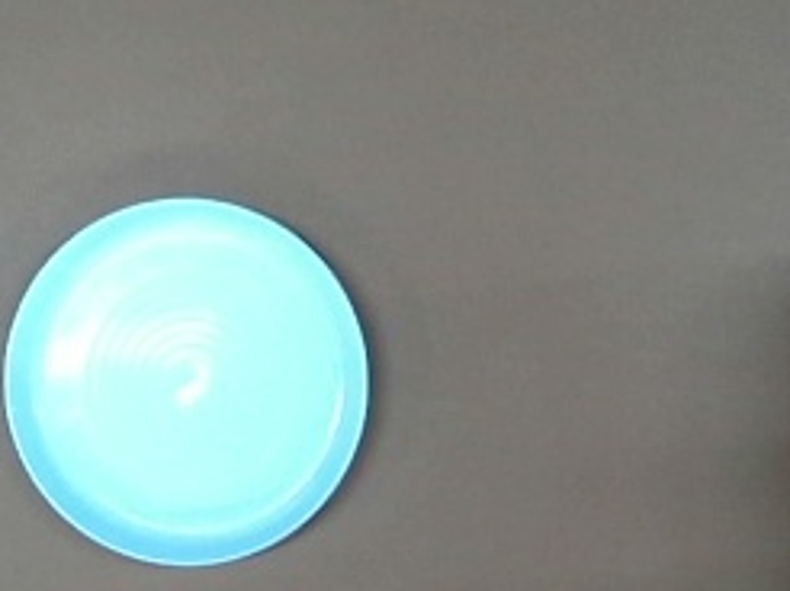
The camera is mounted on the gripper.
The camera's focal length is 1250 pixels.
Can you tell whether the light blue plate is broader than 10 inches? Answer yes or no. no
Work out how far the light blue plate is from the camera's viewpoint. 25.2 inches
